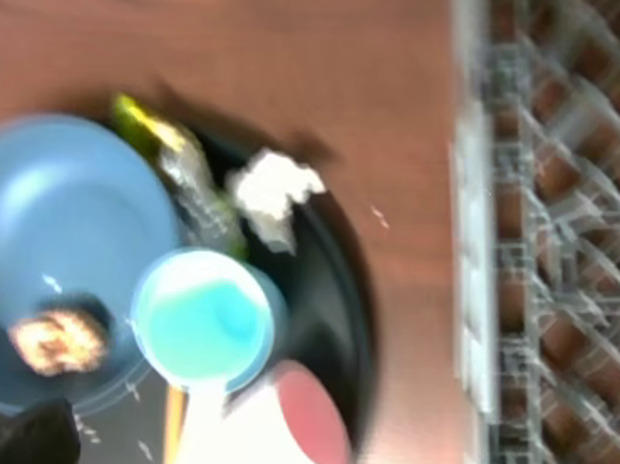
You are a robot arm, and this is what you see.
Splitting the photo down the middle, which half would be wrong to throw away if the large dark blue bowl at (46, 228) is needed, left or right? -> left
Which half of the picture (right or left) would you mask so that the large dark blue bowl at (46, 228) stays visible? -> right
